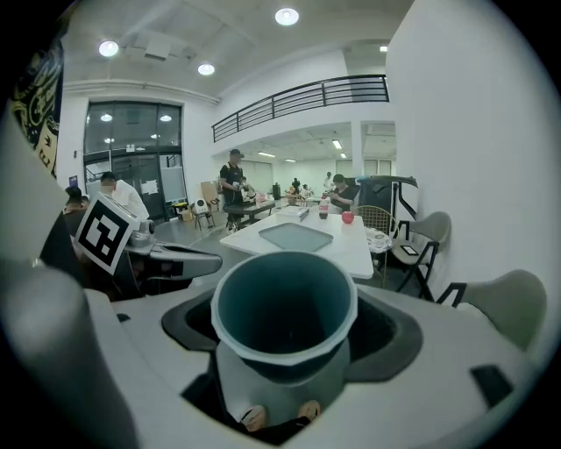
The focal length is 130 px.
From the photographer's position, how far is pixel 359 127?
2.262 meters

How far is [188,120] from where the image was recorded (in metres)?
3.763

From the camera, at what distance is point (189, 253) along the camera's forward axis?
160mm

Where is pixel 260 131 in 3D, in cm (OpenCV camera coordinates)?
(-71.5, -278.1, 361.6)

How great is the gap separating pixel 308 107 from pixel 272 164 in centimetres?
394.3

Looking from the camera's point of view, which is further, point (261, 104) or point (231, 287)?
point (261, 104)

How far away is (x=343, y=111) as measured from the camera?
2326 mm

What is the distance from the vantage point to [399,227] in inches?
43.68

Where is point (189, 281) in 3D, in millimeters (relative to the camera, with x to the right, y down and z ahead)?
(-141, 89, 164)

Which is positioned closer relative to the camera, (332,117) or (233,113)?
(332,117)

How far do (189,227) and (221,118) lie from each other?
461.9 cm

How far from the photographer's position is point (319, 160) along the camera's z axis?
568.9cm

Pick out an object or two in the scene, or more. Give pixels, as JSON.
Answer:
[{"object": "cup", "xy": [286, 307]}]

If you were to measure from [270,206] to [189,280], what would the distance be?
1.962 metres

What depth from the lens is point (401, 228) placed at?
3.644 feet

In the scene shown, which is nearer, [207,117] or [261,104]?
[261,104]

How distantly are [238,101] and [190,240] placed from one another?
508.3cm

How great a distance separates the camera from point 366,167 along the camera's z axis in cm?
526.4
